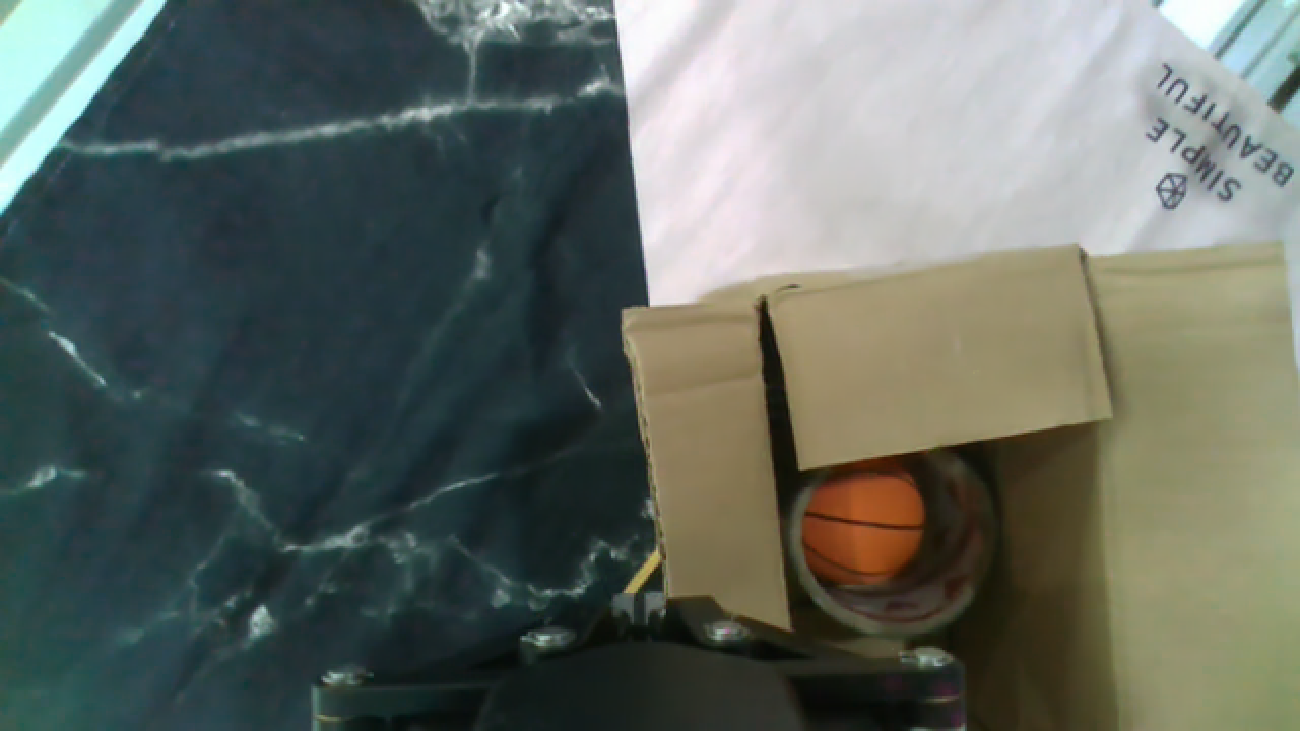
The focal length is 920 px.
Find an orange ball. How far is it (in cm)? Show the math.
Location: (864, 518)
Opposite edges: (803, 522), (923, 522)
Apparent size = 923 - 803 = 120 px
Actual size ≈ 5.1 cm
Depth = focal length · actual size / apparent size = 920 · 5.1 / 120 = 39.1 cm
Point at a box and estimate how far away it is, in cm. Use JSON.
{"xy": [1103, 364], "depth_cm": 30.0}
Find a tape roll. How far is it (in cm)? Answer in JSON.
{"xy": [904, 608], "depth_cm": 39.0}
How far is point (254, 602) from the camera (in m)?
0.423
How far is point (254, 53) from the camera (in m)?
0.415
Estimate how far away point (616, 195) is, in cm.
42.9
